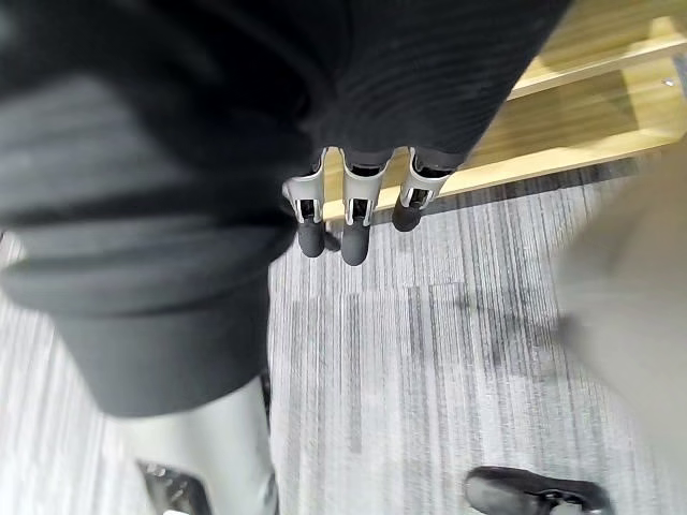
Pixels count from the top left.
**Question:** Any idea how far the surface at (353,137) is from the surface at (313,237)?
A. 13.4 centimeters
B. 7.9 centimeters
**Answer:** B.

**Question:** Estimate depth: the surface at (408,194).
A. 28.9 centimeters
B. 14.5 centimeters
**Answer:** B.

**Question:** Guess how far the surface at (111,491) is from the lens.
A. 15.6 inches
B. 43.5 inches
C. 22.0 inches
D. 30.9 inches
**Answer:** D.

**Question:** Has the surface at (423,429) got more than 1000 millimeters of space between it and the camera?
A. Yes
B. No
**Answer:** B.

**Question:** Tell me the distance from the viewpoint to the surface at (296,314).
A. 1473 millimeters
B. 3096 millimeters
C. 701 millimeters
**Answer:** C.

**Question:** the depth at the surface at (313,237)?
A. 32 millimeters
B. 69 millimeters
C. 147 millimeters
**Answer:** C.

